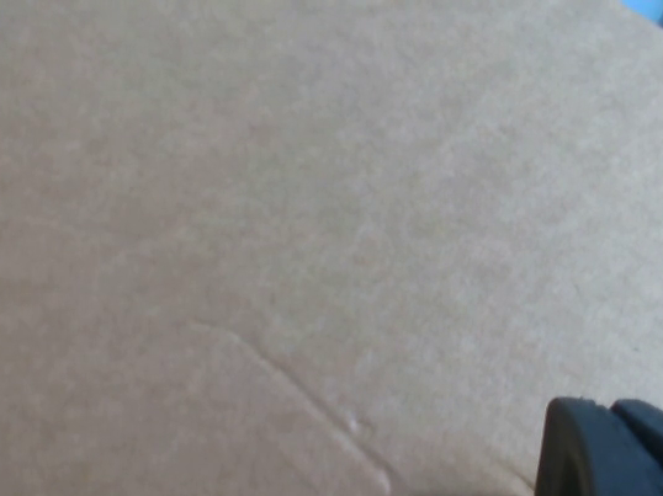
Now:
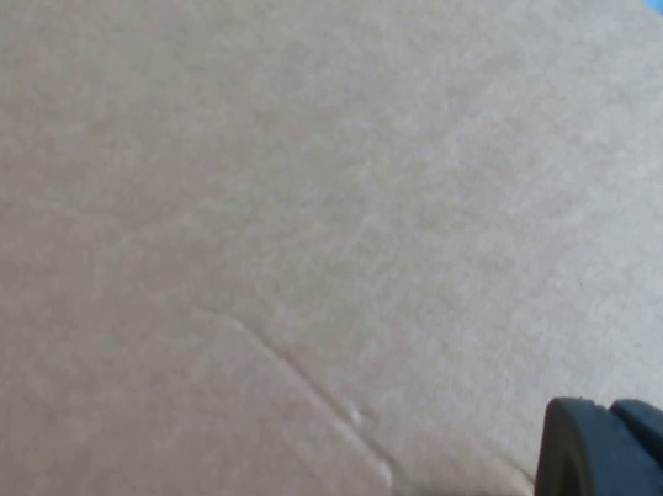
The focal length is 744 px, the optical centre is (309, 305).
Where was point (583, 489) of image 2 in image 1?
on the gripper
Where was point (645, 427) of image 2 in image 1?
on the gripper
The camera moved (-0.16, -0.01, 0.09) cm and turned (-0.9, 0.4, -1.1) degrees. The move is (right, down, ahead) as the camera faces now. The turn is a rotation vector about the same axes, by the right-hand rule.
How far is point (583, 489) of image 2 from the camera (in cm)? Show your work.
In image 1: it moves with the camera, so can't triangulate
Depth: about 8.9 cm
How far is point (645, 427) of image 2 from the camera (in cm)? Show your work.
In image 1: it moves with the camera, so can't triangulate
Depth: about 10.1 cm
